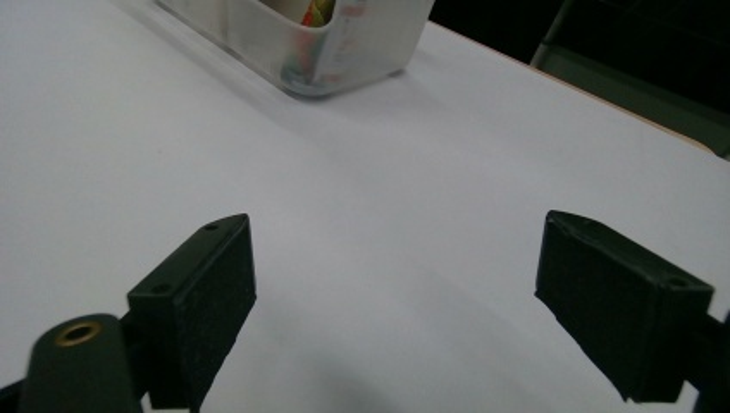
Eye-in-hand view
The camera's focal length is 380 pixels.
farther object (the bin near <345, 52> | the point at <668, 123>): point at <668, 123>
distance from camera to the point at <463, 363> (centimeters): 14.6
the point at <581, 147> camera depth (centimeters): 29.9
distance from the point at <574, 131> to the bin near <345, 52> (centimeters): 20.8
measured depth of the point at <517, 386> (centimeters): 14.4
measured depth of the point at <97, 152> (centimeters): 18.7
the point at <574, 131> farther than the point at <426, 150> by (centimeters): 7.0
